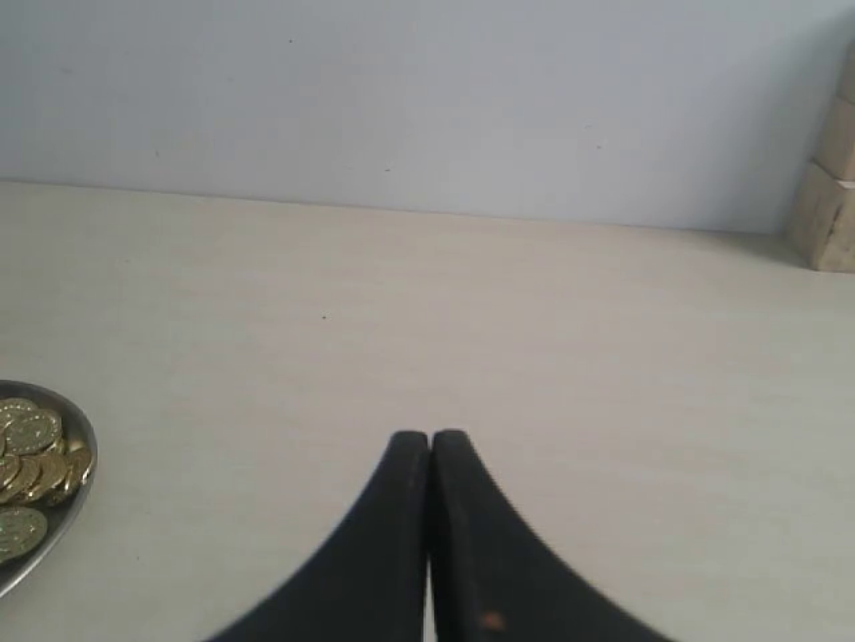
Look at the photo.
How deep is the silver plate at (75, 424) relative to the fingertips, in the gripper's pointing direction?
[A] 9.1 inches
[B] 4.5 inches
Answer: [A] 9.1 inches
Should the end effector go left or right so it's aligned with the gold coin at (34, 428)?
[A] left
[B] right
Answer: [A] left
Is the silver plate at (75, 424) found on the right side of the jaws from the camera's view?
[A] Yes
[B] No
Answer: [B] No
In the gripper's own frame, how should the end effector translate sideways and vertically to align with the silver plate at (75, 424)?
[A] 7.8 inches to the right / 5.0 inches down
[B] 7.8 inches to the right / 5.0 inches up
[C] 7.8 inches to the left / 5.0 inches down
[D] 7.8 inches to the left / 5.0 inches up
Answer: [C] 7.8 inches to the left / 5.0 inches down
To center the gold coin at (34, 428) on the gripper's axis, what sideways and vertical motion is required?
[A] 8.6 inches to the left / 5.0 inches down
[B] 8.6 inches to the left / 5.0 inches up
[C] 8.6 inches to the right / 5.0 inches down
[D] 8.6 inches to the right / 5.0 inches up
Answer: [A] 8.6 inches to the left / 5.0 inches down
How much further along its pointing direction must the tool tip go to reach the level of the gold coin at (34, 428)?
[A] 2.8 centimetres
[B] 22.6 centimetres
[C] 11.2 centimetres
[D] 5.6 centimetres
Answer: [B] 22.6 centimetres
